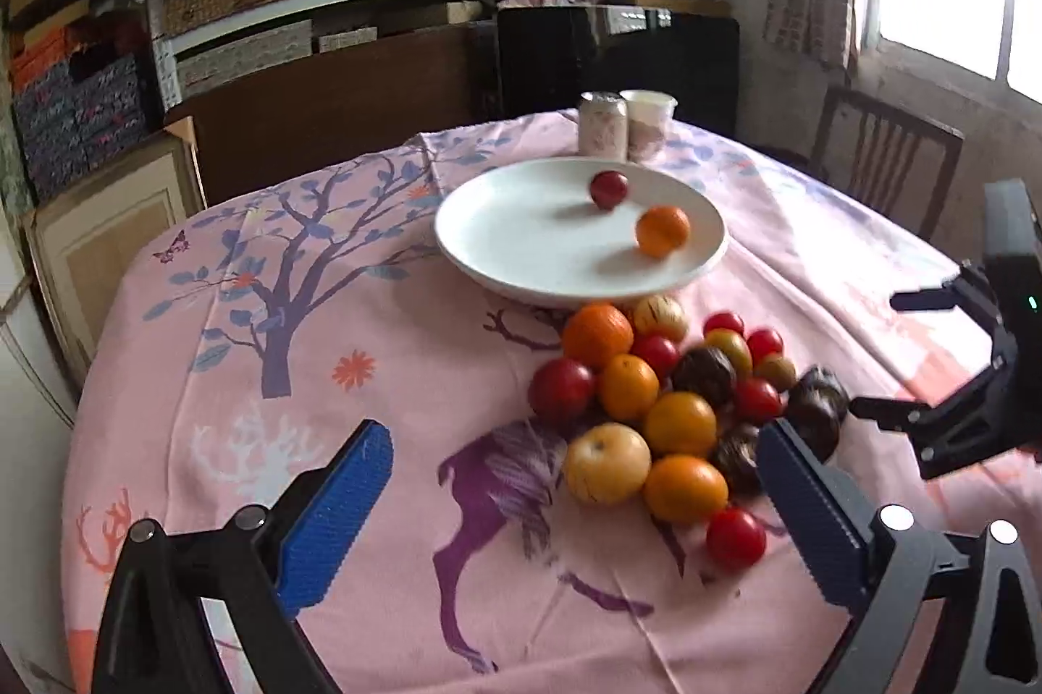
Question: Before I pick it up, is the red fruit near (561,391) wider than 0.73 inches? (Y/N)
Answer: Y

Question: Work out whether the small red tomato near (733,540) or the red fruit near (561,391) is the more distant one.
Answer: the red fruit

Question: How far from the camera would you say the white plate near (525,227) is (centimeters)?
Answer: 42.1 centimeters

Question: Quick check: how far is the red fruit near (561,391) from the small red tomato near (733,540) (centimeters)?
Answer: 11.8 centimeters

